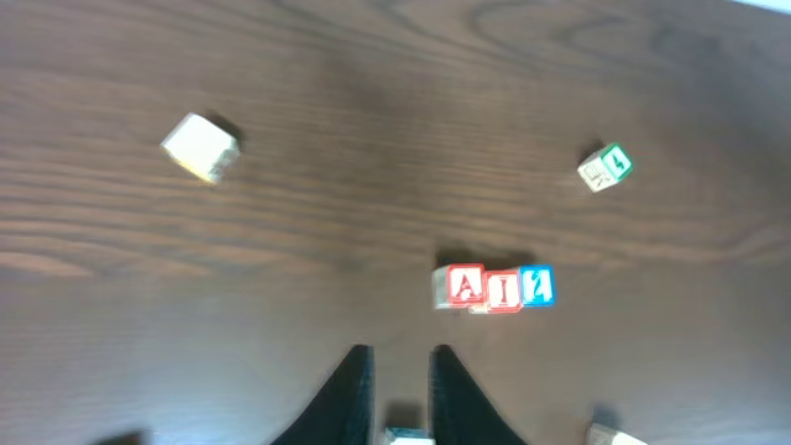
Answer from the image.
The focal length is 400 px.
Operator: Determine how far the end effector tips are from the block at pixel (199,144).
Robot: 23.4 cm
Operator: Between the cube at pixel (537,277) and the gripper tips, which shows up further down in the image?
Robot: the gripper tips
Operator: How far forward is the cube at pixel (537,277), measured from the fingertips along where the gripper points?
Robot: 19.5 cm
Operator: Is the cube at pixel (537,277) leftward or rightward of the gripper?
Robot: right
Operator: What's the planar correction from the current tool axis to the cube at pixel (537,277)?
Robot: right 10.9 cm, down 10.5 cm
